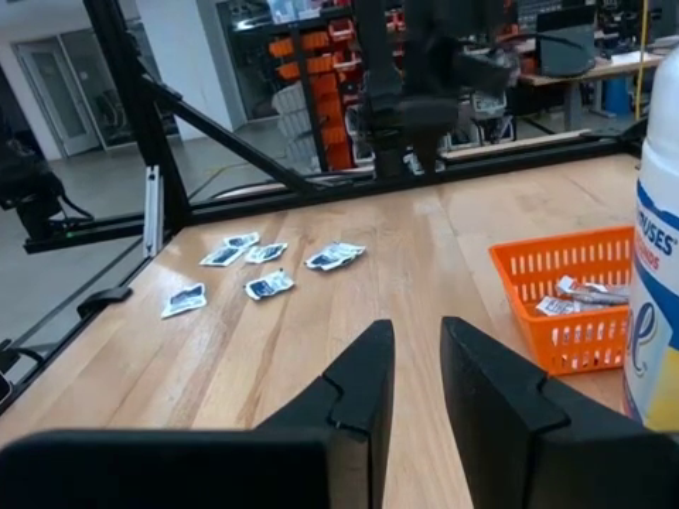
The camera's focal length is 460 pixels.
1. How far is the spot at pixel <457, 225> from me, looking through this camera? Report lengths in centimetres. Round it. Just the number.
56
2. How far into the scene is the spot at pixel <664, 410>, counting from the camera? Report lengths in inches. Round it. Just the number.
5
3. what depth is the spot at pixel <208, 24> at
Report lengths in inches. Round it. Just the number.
175
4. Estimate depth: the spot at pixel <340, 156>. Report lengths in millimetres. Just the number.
3139
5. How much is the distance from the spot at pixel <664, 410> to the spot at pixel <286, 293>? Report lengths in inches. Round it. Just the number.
15
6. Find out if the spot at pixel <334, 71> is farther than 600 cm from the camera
no
